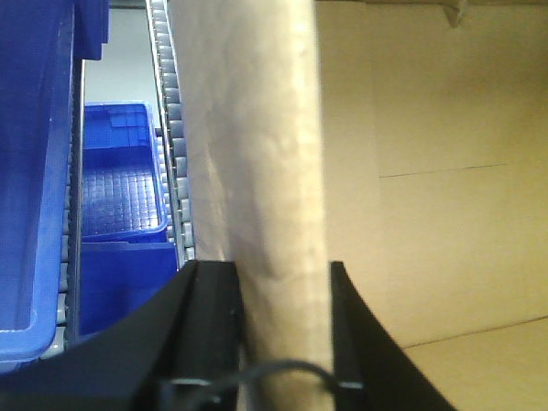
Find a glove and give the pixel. The camera can't see the glove from here.
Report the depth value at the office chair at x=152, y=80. This photo doesn't show any office chair.
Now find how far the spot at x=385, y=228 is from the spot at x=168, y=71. 475 mm
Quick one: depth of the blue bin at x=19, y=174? 529 mm
